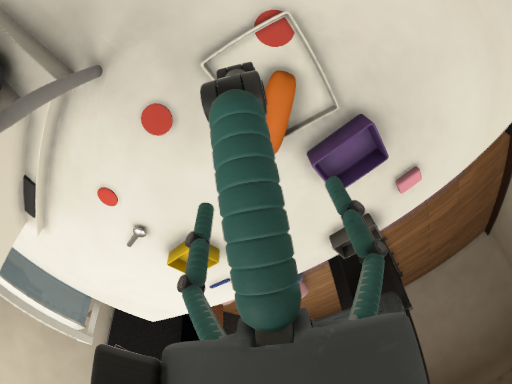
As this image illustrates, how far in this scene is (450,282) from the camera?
2403 mm

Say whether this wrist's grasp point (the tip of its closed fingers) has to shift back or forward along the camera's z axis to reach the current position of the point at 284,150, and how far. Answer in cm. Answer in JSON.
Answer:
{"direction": "forward", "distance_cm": 7.9}

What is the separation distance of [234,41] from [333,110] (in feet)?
0.415

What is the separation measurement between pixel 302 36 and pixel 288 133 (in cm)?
10.8

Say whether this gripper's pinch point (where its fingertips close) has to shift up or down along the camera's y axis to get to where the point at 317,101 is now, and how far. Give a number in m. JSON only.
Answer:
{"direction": "up", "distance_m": 0.076}

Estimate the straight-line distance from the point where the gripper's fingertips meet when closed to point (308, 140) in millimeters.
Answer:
101

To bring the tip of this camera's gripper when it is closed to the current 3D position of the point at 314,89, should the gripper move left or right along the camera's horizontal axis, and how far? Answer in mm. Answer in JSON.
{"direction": "right", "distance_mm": 58}

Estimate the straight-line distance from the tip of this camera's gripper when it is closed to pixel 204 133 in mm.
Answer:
97

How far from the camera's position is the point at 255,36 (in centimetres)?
16.3

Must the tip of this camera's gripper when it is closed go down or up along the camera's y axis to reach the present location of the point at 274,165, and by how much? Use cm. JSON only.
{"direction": "down", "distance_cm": 1.8}

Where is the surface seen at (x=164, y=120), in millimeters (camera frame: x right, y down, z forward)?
(-104, -81, 213)

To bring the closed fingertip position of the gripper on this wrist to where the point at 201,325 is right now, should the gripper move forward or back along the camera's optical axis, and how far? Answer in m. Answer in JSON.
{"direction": "back", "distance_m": 0.073}

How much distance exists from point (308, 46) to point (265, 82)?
5.8 cm

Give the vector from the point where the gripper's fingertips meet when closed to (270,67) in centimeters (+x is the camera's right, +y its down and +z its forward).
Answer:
(1.0, -10.1, 1.0)

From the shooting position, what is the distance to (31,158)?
7.10 inches

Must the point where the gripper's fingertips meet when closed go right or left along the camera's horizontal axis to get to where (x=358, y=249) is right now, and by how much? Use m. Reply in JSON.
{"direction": "right", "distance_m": 0.068}

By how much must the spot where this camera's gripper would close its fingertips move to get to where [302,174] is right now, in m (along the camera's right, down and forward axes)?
(0.059, 0.000, 0.105)

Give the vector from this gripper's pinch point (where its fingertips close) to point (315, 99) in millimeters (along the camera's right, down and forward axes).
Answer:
(61, -78, 34)

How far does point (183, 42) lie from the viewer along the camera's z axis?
16.2cm

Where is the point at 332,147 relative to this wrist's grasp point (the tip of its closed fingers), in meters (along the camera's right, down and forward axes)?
(0.082, -0.027, 0.050)
